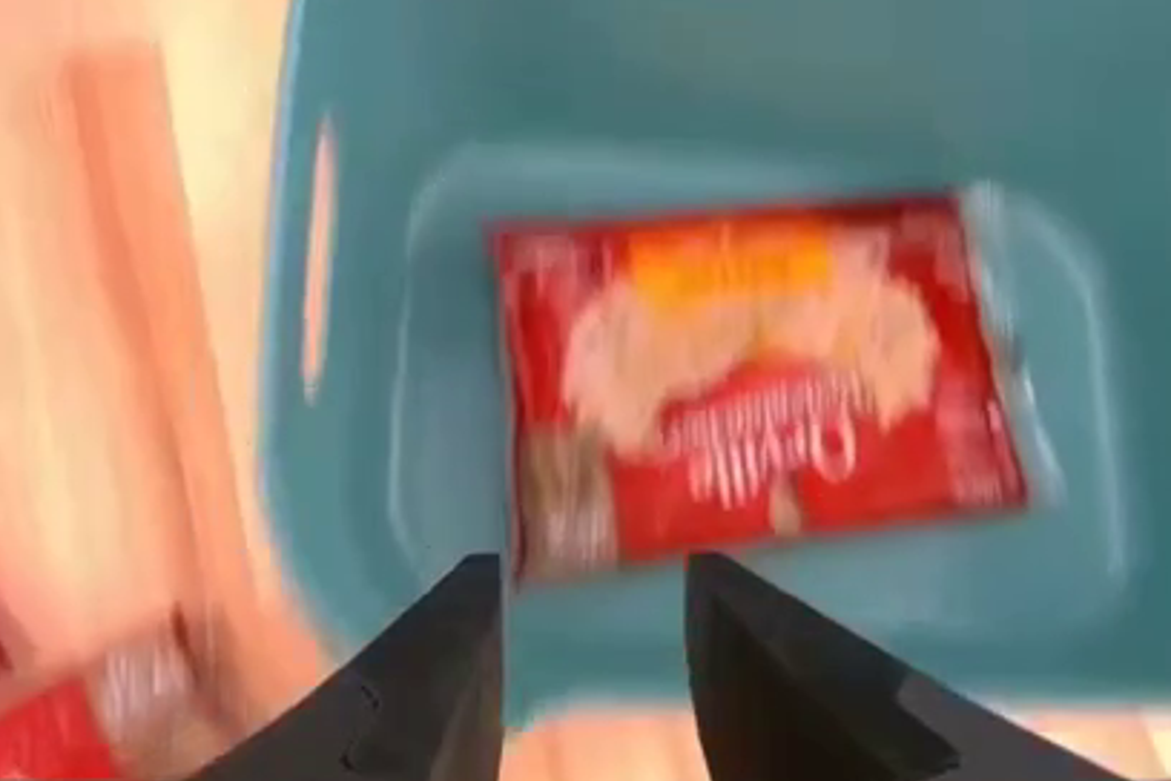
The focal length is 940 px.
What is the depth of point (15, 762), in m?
0.225
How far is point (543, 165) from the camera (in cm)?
29.3
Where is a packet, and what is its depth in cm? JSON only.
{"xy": [756, 383], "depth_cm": 27.6}
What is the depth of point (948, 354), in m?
0.286
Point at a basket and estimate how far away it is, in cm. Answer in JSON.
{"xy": [1163, 64], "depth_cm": 25.6}
